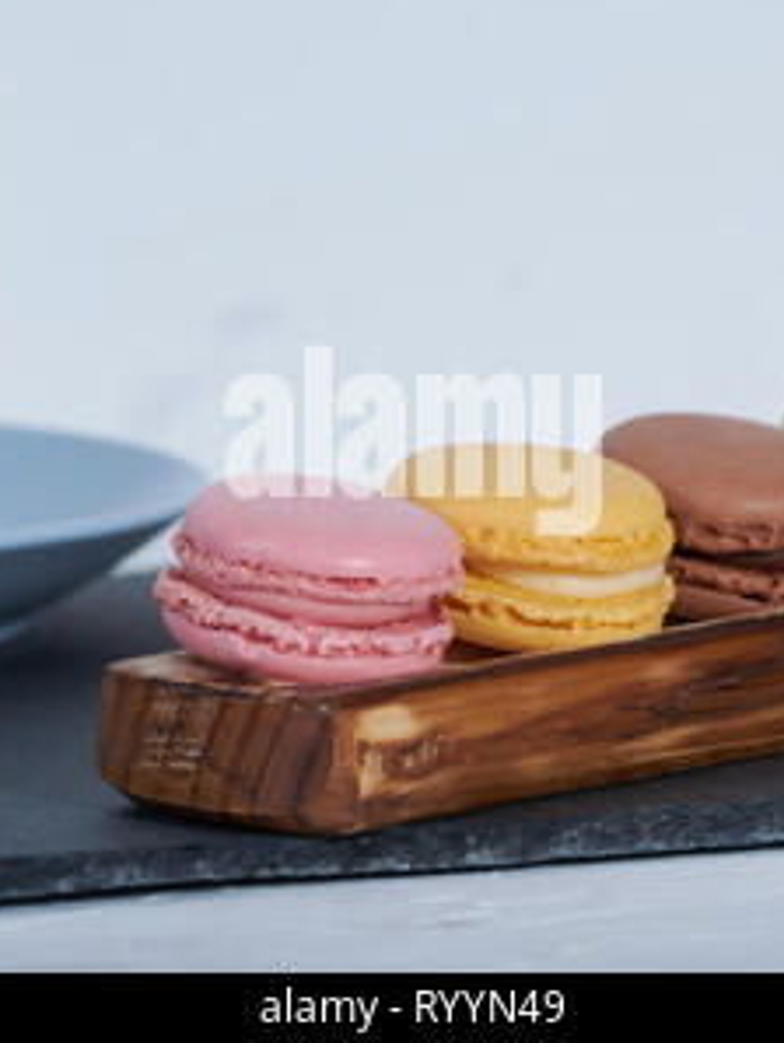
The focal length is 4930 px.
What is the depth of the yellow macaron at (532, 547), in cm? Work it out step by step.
Edges: (391, 492), (661, 492)
Real size ≈ 3.8 cm
Size in the image = 661 - 391 = 270 px
Depth = focal length * real size / size in the image = 4930 * 3.8 / 270 = 69.4 cm
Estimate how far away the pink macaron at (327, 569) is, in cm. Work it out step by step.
Edges: (157, 580), (461, 580)
Real size ≈ 4.1 cm
Size in the image = 461 - 157 = 304 px
Depth = focal length * real size / size in the image = 4930 * 4.1 / 304 = 66.5 cm
